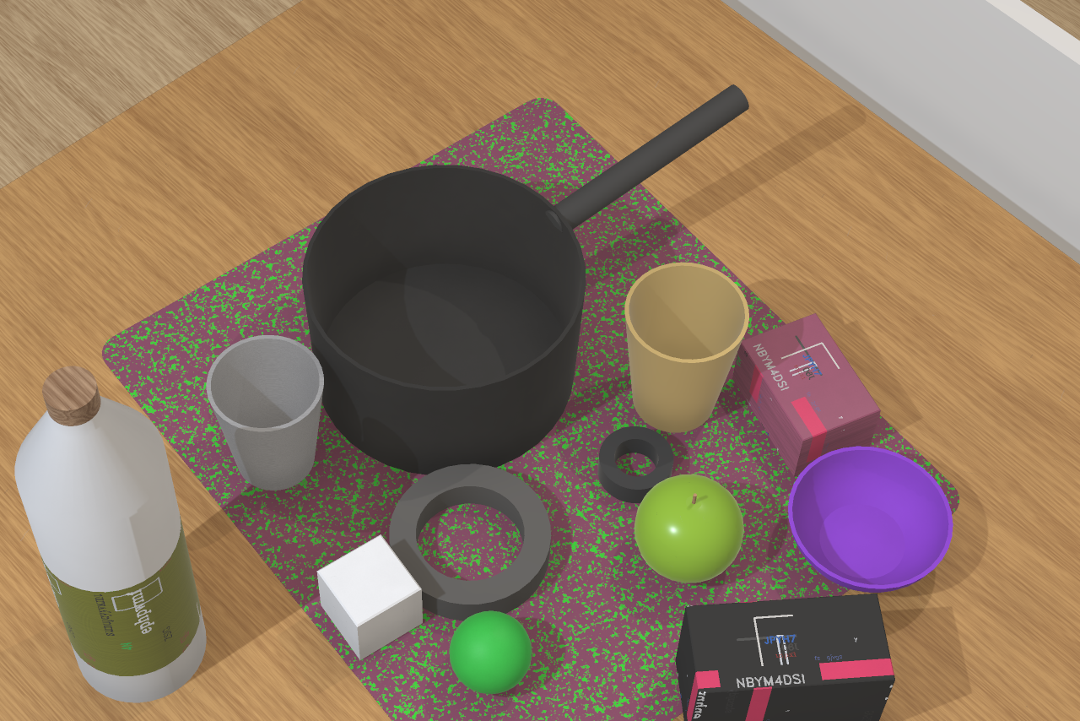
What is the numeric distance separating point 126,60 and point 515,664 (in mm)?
1481

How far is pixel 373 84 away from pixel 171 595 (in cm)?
56.3

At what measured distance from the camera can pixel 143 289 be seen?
5.110 feet

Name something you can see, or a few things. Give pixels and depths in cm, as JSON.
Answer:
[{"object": "box", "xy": [804, 392], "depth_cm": 146.2}]

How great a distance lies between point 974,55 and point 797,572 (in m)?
0.46

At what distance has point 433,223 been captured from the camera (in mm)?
1535

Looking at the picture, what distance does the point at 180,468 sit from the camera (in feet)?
4.81

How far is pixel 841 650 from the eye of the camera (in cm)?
131.1

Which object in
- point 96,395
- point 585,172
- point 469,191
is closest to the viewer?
point 96,395

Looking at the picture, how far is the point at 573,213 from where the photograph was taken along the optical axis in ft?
4.81

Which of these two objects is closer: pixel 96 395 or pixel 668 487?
pixel 96 395

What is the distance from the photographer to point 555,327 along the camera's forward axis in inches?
60.77

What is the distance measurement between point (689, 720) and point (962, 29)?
612 millimetres

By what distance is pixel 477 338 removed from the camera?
153.5 cm

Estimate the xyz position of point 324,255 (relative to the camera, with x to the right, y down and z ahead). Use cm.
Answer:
(-15.7, -7.6, 147.5)

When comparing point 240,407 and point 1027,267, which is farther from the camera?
point 1027,267

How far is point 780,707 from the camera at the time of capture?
1320mm

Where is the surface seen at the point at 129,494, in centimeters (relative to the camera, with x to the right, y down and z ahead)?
(-23.7, 7.7, 117.2)
